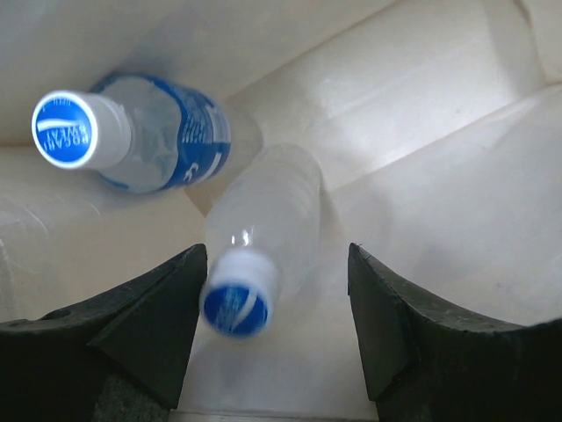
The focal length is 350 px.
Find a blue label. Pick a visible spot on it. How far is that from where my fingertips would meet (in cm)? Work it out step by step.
Where the fingertips would meet: at (275, 252), depth ≈ 14.9 cm
Blue label: at (234, 309), depth ≈ 12.1 cm
Ahead = object depth - fingertip depth = 12.1 - 14.9 = -2.8 cm
Right of the fingertips ≈ -1.3 cm
Down from the fingertips ≈ 1.7 cm
Distance = sqrt(ahead^2 + right^2 + down^2) = sqrt((-2.8)^2 + (-1.3)^2 + 1.7^2) = 3.5 cm
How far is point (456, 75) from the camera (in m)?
0.289
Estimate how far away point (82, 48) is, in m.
0.146
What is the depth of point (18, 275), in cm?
12.7
